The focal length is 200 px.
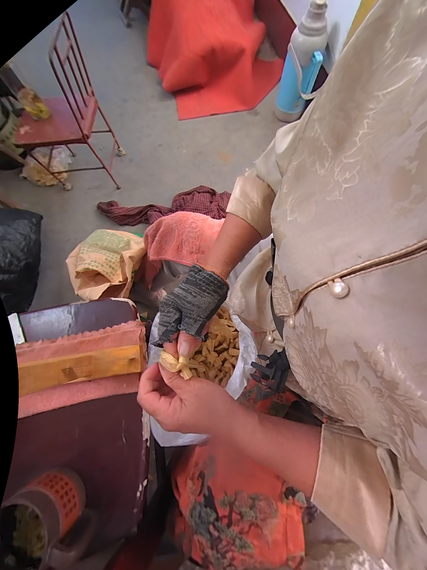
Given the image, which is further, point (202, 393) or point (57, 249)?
point (57, 249)

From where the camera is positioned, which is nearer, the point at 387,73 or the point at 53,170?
the point at 387,73

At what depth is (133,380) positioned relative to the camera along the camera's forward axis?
35.9 centimetres

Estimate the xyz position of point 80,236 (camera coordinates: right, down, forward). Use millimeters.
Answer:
(-618, -225, 944)

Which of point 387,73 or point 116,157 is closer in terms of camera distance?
point 387,73

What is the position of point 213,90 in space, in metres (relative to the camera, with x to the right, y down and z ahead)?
(0.002, -1.089, 1.127)

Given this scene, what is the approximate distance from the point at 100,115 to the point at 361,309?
1.269 meters

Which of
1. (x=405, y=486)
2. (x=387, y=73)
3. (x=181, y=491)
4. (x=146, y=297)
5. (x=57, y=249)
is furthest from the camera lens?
(x=57, y=249)

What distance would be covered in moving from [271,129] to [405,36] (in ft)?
3.969

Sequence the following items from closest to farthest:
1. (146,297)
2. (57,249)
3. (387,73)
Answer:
(387,73) → (146,297) → (57,249)

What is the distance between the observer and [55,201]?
1.018 meters

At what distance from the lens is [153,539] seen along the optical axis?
327 mm

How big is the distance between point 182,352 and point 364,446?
8.96 inches

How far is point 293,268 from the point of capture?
0.179 meters

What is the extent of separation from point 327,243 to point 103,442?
44.1cm

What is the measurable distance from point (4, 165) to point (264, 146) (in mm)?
1385

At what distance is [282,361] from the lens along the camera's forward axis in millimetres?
258

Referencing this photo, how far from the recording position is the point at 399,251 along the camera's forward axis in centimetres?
13.0

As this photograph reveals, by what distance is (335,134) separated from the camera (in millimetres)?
167

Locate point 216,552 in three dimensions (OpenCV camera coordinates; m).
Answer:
(0.005, 0.341, 0.260)

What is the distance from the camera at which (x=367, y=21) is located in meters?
0.141

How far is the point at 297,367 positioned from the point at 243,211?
0.224 meters

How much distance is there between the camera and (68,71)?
687mm
